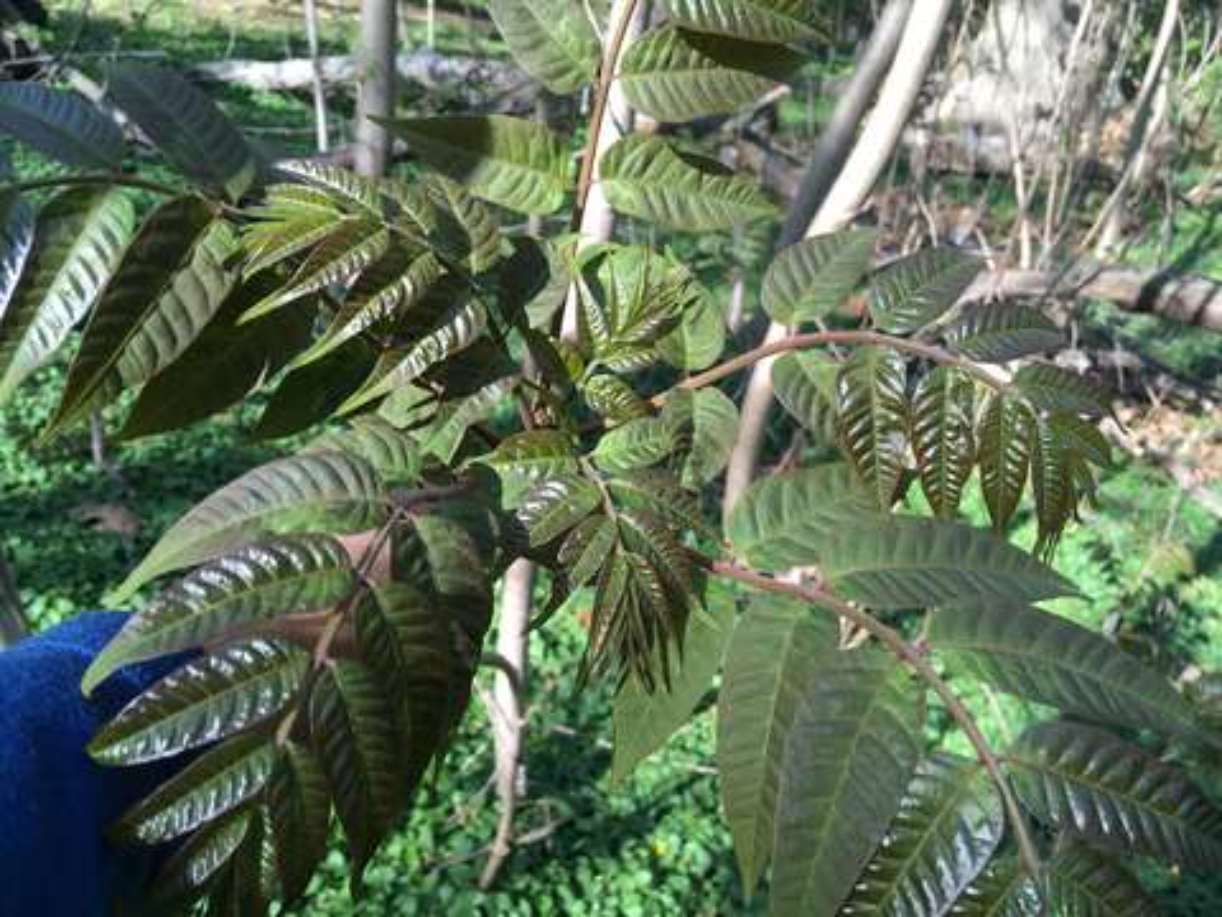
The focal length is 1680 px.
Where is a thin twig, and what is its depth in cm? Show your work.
Location: (915, 666)
Edges: (696, 556), (1039, 867)
Size in pixels = sqrt((1039 - 696)**2 + (867 - 556)**2) = 463 px
Real size ~ 12.3 cm
Depth = focal length * real size / size in pixels = 1680 * 12.3 / 463 = 44.6 cm
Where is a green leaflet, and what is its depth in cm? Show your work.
Location: (762, 717)
Edges: (747, 890), (782, 599)
Size in pixels = sqrt((782 - 747)**2 + (890 - 599)**2) = 293 px
Real size ~ 7.8 cm
Depth = focal length * real size / size in pixels = 1680 * 7.8 / 293 = 44.7 cm
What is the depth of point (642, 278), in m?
0.55
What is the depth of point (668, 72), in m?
0.56
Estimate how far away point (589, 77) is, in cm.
57.4
